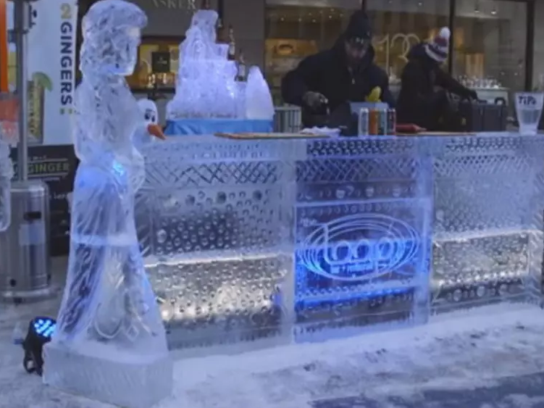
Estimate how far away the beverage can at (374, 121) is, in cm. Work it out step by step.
Edges: (373, 108), (373, 135)
Physical size ≈ 14.7 cm
Apparent size = 135 − 108 = 27 px
Focal length ≈ 820 px
Distance = focal length × physical size / apparent size = 820 × 14.7 / 27 = 446.4 cm
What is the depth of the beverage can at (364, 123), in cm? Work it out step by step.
Edges: (363, 107), (363, 136)
Physical size ≈ 15.9 cm
Apparent size = 136 − 107 = 29 px
Distance = focal length × physical size / apparent size = 820 × 15.9 / 29 = 449.6 cm
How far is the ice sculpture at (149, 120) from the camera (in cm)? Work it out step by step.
Edges: (139, 98), (150, 143)
Physical size ≈ 21.8 cm
Apparent size = √((150 − 139)² + (143 − 98)²) = 46 px
Distance = focal length × physical size / apparent size = 820 × 21.8 / 46 = 388.6 cm
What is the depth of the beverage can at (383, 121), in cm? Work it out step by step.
Edges: (382, 108), (383, 135)
Physical size ≈ 14.9 cm
Apparent size = √((383 − 382)² + (135 − 108)²) = 27 px
Distance = focal length × physical size / apparent size = 820 × 14.9 / 27 = 452.5 cm
